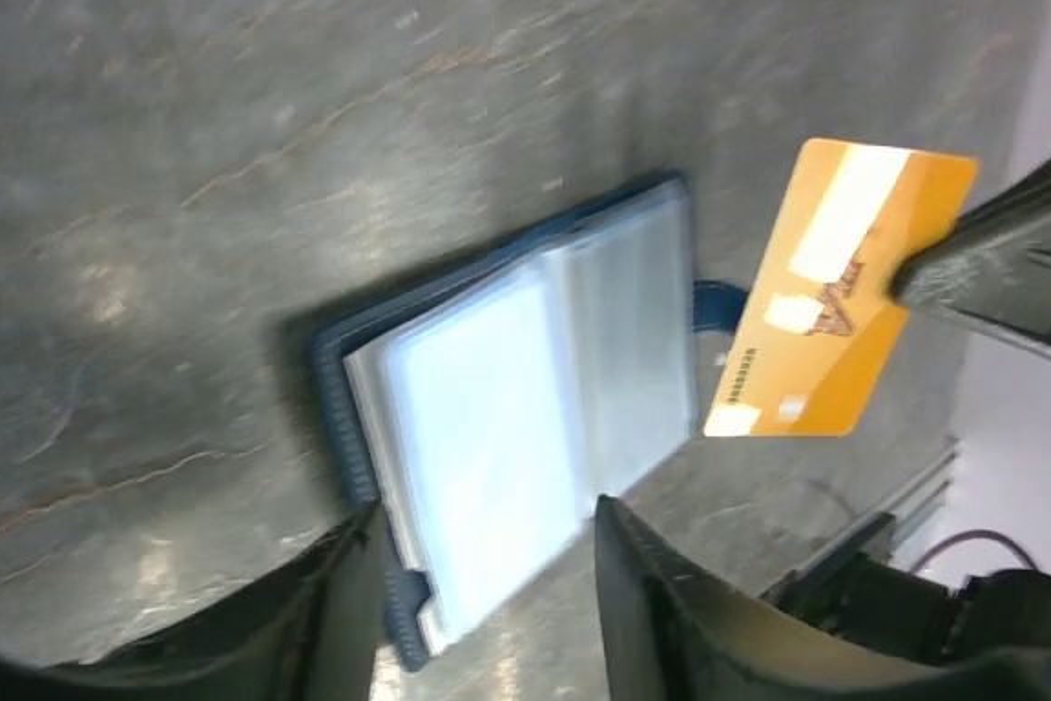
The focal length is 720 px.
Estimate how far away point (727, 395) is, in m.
0.207
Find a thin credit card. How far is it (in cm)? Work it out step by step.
Position in the image: (865, 205)
Edges: (793, 432), (893, 148)
Size in the image = sqrt((893 - 793)**2 + (432 - 148)**2) = 301 px
Real size ~ 8.3 cm
Distance from the camera = focal length * real size / size in the image = 720 * 8.3 / 301 = 19.9 cm
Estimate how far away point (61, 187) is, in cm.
12.2
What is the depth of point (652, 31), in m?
0.223
